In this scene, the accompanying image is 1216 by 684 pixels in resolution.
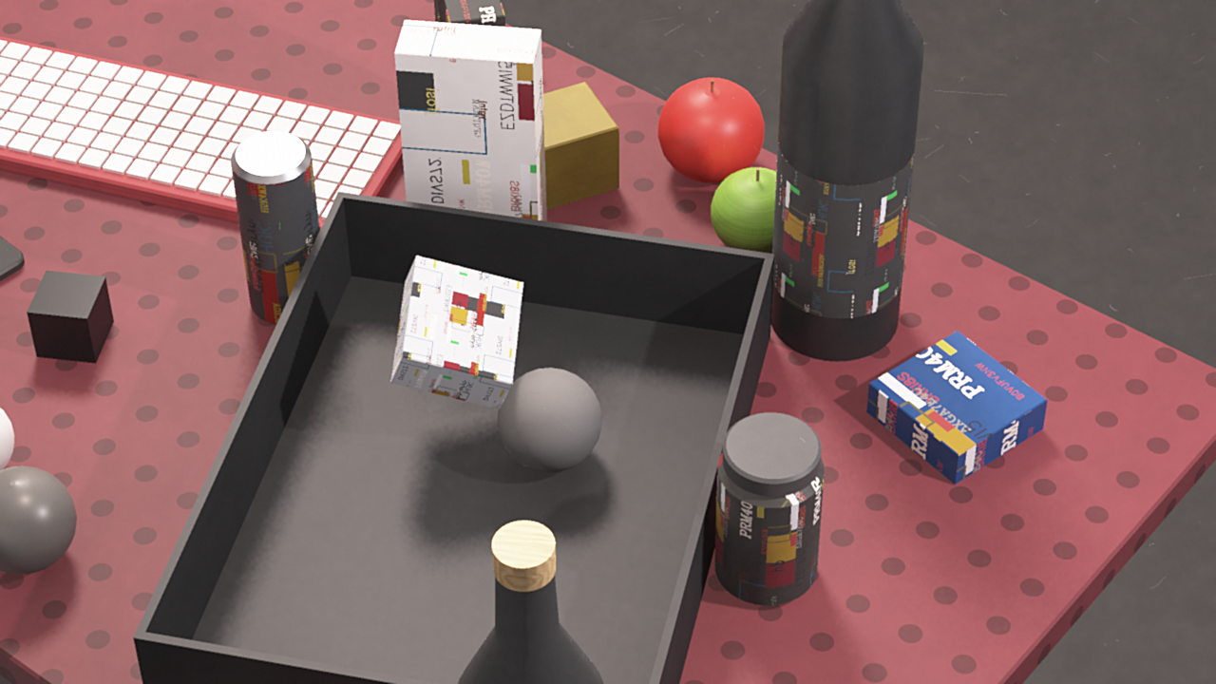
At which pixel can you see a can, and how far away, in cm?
[275,216], 172.2 cm

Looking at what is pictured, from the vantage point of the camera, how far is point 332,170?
6.193 feet

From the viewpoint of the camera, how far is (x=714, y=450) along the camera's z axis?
1.60m

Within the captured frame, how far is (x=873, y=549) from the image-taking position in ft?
5.40

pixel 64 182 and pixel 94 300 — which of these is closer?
pixel 94 300

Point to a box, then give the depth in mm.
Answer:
(956, 407), 1695 mm

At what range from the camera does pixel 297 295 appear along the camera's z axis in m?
1.71

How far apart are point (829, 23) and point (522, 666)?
1.659 feet

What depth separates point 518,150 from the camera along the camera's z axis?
1.77 m

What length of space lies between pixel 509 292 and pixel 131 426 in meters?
0.27

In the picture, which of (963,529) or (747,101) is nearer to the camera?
(963,529)

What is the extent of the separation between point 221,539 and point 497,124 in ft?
1.12

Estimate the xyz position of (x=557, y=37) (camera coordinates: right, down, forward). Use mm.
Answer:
(-59, -351, 3030)

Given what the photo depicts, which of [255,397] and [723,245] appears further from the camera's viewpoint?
[723,245]

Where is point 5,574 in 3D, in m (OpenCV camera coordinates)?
(-0.375, 0.144, 1.636)

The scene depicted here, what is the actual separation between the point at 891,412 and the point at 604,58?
135.9cm

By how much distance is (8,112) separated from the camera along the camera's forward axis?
1.94m

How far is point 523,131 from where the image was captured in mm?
1759

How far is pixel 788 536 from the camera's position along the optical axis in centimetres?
156.4
